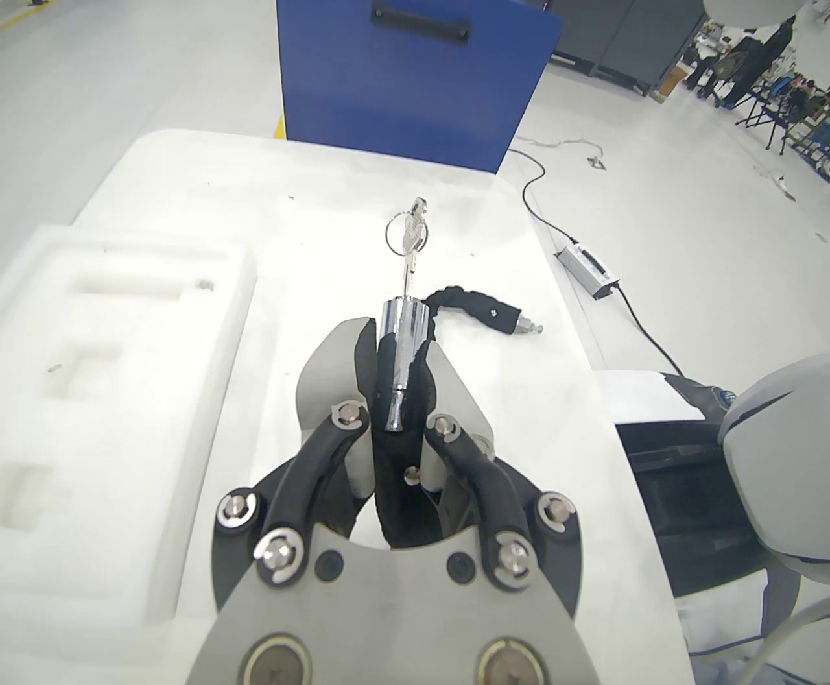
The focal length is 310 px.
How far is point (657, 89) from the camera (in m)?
3.246
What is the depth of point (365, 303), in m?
0.344
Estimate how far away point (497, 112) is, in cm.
50.7
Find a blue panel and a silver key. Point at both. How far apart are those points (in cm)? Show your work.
Blue panel: pixel (415, 79), depth ≈ 46.6 cm
Silver key: pixel (411, 250), depth ≈ 13.6 cm
Offset across the image ≈ 37.7 cm
Depth offset = 46.6 - 13.6 = 33.0 cm
Distance = √(offset across the image² + depth offset²) = √(37.7² + 33.0²) = 50.1 cm
